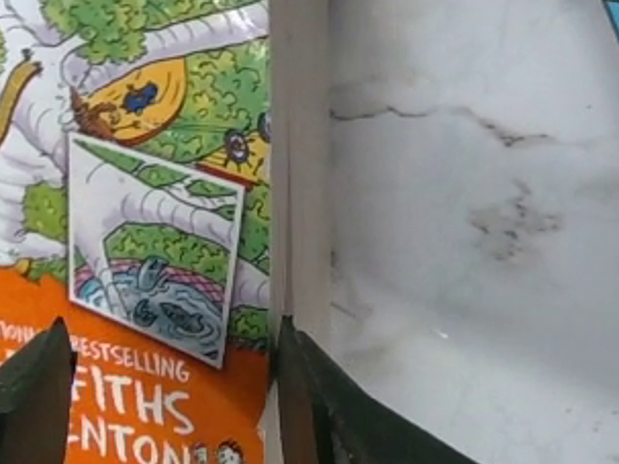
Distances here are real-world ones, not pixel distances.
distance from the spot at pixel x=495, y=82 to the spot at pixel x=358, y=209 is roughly 37 mm
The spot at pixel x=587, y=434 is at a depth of 171 mm.
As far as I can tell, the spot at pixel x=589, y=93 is 141 mm from the camera.
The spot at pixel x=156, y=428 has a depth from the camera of 166 mm.
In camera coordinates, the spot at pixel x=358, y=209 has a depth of 165 mm.
